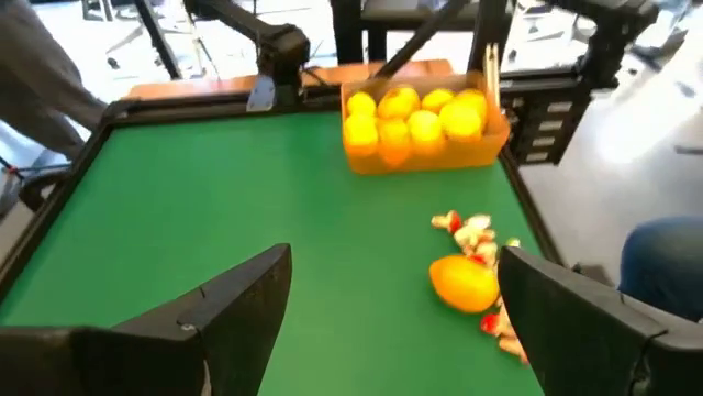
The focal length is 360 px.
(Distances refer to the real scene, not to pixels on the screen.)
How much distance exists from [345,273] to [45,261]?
42.3 centimetres

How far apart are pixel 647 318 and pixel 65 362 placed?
0.087 m

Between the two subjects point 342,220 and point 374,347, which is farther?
point 342,220

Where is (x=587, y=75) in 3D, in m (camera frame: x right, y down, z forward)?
(0.452, -0.247, 0.684)

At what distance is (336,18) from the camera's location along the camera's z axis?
2.832 feet

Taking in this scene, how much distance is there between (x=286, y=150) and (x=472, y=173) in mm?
315

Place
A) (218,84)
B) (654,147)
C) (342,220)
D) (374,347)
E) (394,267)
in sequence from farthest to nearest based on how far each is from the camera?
(654,147)
(218,84)
(342,220)
(394,267)
(374,347)

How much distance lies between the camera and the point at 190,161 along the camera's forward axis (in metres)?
0.614

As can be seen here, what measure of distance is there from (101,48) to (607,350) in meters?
3.401

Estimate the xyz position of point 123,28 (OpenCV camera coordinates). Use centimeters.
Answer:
(-180.1, -135.6, 274.0)

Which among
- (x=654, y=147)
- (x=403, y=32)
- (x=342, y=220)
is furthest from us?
(x=654, y=147)

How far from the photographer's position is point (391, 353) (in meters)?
0.390

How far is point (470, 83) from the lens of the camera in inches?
25.18

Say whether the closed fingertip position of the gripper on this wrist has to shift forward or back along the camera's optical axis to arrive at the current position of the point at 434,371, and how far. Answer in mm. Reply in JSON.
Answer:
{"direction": "forward", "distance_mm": 266}

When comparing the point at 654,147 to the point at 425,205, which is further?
the point at 654,147

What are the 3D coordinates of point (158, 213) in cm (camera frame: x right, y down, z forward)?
(-29.8, 1.8, 53.8)

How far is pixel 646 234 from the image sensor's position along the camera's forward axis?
25.60 inches

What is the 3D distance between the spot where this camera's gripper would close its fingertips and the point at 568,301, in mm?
50

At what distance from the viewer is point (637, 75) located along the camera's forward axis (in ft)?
7.128

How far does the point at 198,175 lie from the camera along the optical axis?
0.590 metres

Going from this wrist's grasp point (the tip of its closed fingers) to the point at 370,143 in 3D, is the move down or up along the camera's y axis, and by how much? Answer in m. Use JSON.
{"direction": "up", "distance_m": 0.104}

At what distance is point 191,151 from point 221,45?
6.280ft

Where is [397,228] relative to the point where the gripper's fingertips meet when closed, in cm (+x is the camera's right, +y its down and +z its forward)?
(4.9, 1.7, 39.0)

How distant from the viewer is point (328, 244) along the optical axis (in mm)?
487

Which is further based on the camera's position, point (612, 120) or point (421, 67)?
point (612, 120)

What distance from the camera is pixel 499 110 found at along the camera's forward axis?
0.555 metres

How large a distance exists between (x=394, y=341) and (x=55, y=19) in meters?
3.957
